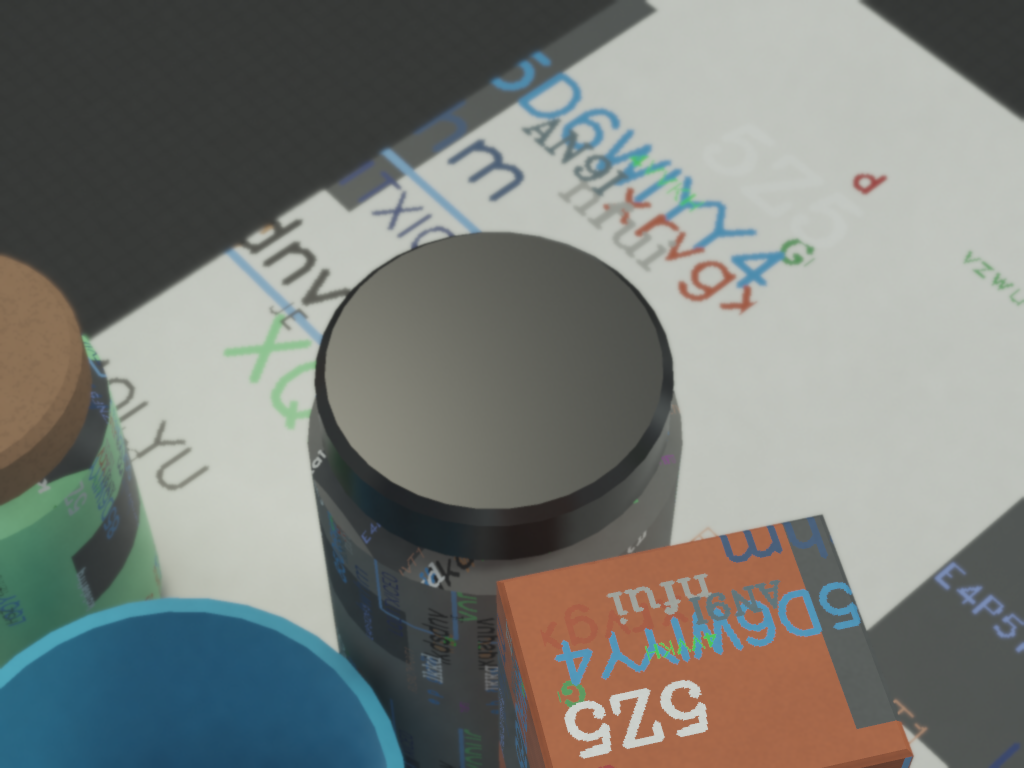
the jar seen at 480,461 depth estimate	330 mm
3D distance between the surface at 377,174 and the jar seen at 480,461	239 mm
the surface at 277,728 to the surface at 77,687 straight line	45 mm
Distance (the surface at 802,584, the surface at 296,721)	175 mm
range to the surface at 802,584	261 mm
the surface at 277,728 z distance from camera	417 mm
